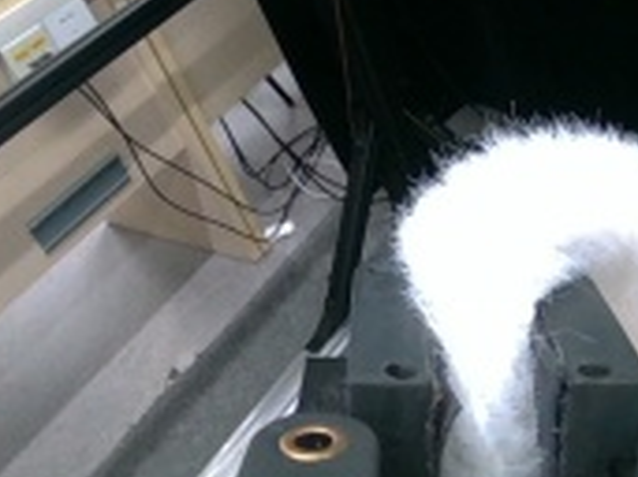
[INFO] the surface at (535, 102) camera depth: 1.6 metres
[INFO] measured depth of the surface at (177, 165): 1.5 metres
[INFO] farther object (the surface at (128, 262) | the surface at (580, 419)): The surface at (128, 262)
[INFO] distance from the surface at (580, 419) to the surface at (333, 136): 1.6 metres
[INFO] true distance the surface at (535, 102) to the surface at (177, 165): 0.7 metres
[INFO] the surface at (263, 303) depth (from camera): 1.7 metres
